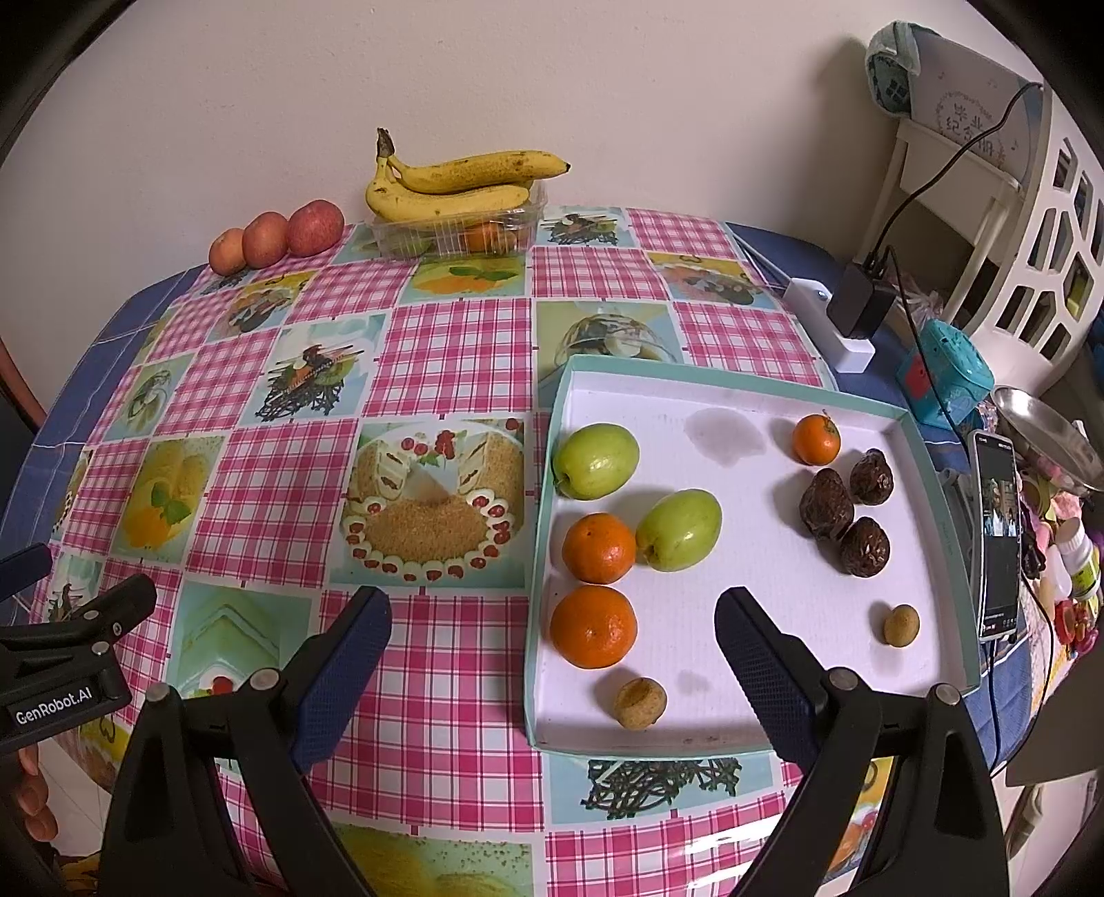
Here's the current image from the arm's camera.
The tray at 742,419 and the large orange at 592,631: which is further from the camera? tray
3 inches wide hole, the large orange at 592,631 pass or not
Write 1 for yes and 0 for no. 1
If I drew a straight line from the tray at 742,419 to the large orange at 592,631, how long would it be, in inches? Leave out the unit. 7.4
